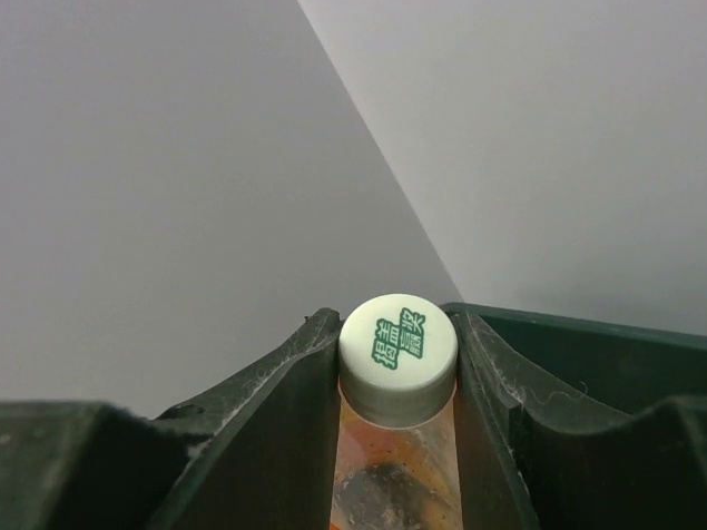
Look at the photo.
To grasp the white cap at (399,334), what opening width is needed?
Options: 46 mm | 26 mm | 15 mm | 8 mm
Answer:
26 mm
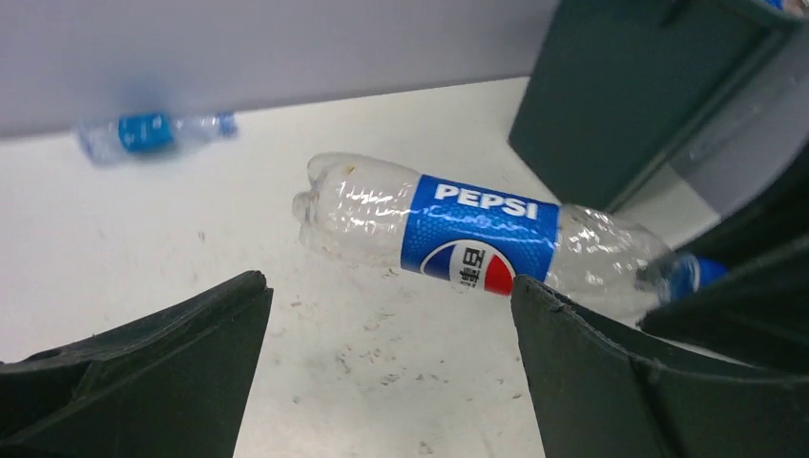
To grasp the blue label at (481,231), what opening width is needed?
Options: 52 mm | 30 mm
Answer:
52 mm
